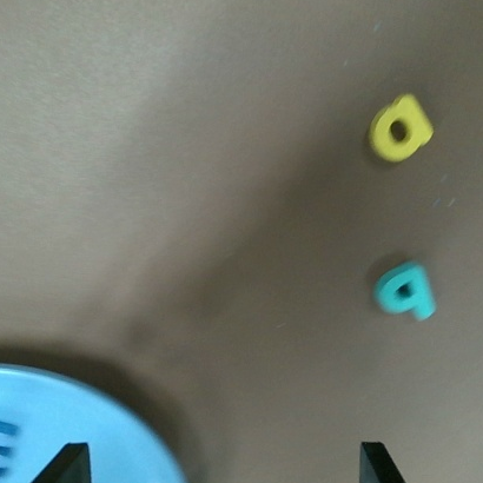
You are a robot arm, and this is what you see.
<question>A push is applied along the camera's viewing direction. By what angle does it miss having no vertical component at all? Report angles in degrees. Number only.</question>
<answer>75</answer>
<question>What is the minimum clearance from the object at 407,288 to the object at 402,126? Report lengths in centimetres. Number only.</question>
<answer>5.3</answer>
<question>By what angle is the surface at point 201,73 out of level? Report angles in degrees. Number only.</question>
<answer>0</answer>
